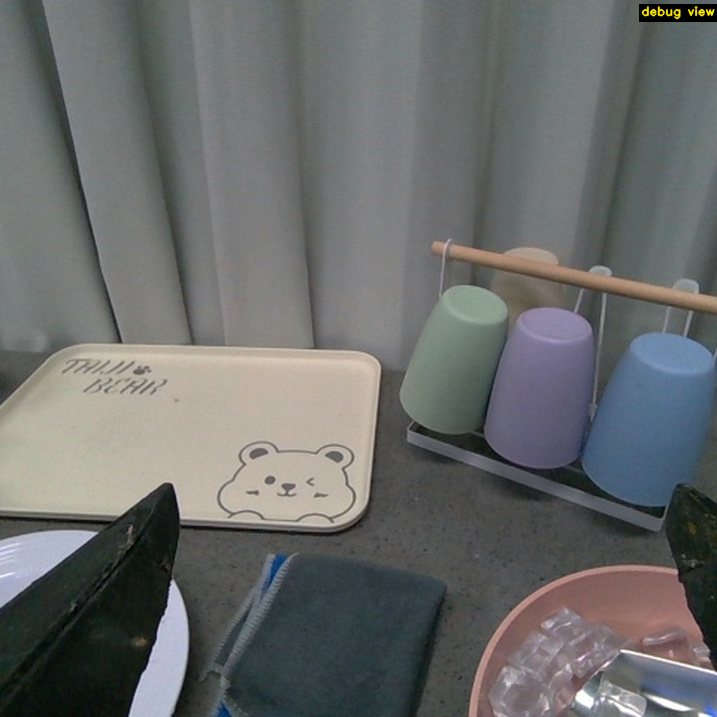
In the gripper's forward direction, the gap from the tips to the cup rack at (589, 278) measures 37.5 cm.
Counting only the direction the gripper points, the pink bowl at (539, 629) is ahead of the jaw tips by 11.9 cm.
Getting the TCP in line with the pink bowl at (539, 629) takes 8.3 cm right and 19.8 cm down.
